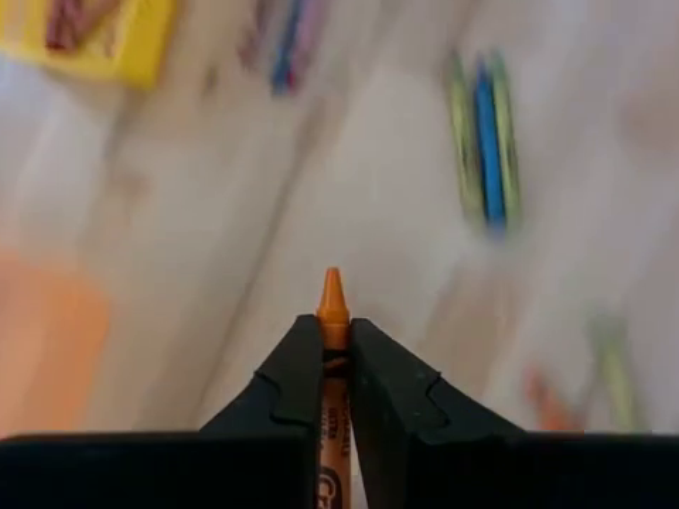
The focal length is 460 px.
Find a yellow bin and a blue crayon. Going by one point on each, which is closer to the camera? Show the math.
Yellow bin: at (2, 26), depth: about 26.7 cm
Blue crayon: at (485, 122), depth: about 24.2 cm
Comparison: 24.2 < 26.7
Closer to the camera: blue crayon
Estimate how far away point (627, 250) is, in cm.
23.6
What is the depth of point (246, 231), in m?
0.268
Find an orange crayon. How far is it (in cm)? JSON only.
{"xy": [333, 313], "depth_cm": 10.1}
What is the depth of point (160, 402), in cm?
27.5
